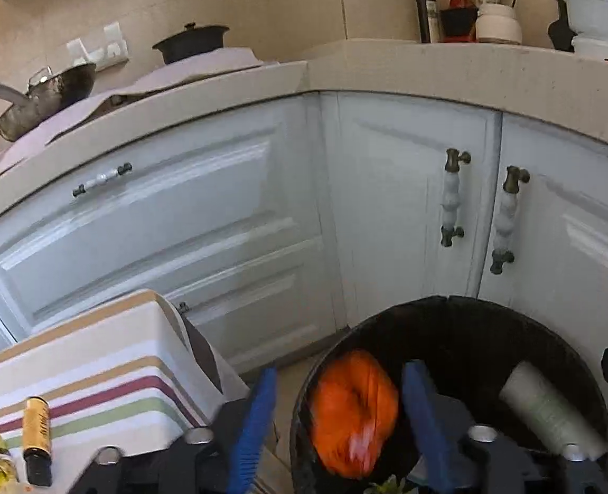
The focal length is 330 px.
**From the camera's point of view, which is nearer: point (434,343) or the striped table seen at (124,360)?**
The striped table seen at (124,360) is in front.

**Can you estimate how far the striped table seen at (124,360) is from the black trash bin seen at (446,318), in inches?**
Roughly 11.8 in.

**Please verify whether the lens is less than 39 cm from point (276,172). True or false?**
False.

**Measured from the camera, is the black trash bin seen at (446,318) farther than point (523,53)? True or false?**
True.

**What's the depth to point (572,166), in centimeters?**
The depth is 19.6 cm.

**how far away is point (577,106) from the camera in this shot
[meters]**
I'd estimate 0.153 m.

